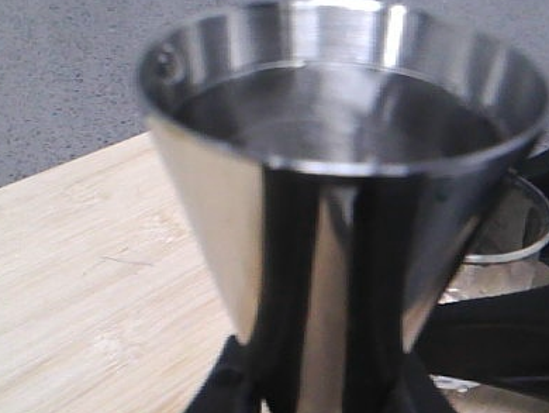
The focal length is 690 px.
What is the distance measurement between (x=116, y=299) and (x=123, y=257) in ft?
0.07

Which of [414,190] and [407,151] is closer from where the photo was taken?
[414,190]

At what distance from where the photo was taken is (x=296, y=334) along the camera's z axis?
8.0 cm

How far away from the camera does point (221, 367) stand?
0.10 m

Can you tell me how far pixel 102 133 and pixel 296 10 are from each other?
0.30 m

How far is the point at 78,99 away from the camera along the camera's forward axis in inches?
16.03

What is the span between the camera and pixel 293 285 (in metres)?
0.07

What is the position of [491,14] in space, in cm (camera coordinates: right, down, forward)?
(17.5, -15.4, 54.6)

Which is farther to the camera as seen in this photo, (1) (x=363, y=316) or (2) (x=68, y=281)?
(2) (x=68, y=281)

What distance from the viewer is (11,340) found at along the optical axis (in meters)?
0.24

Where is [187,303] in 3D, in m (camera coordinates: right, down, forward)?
(-0.031, 0.035, 0.255)

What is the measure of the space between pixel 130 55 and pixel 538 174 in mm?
308

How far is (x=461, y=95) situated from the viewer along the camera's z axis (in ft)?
0.30

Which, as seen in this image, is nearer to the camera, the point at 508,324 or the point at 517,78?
the point at 517,78

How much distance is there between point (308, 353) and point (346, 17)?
1.83 inches

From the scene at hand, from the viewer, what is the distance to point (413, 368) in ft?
0.32

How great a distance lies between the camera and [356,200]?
0.06 m
